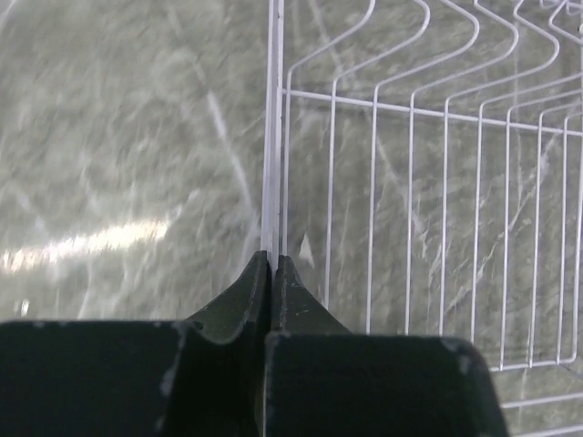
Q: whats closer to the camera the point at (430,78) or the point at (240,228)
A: The nearer one is the point at (240,228).
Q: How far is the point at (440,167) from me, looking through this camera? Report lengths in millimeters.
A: Roughly 286 millimeters.
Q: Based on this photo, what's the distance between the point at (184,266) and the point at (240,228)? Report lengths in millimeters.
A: approx 44 millimeters
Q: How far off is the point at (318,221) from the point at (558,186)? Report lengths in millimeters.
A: Roughly 234 millimeters in a straight line.
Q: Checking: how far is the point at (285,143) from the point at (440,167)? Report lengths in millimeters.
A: Best guess: 129 millimeters.
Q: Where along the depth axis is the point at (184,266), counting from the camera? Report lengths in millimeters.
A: Approximately 232 millimeters.
